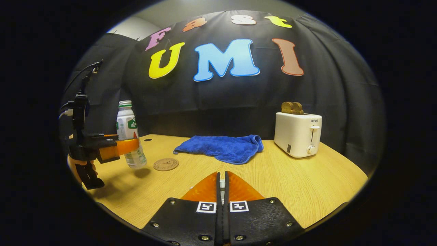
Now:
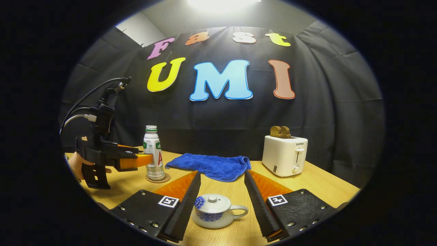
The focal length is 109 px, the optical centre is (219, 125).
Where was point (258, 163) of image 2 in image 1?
[270, 143]
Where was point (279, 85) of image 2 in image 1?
[286, 62]
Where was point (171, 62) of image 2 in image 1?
[170, 48]
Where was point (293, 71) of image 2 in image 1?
[299, 50]
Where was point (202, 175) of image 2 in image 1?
[212, 158]
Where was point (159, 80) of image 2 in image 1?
[161, 66]
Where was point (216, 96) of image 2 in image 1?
[221, 74]
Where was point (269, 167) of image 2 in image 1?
[282, 147]
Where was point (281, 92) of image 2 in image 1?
[289, 69]
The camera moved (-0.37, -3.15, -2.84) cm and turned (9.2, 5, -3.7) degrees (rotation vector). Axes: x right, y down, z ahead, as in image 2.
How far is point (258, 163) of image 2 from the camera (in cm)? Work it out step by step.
Match in image 1: (270, 143)
Lens distortion: too large to triangulate
Depth ≈ 53.1 cm
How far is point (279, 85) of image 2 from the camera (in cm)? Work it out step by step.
Match in image 1: (286, 62)
Lens distortion: too large to triangulate
Depth ≈ 56.9 cm
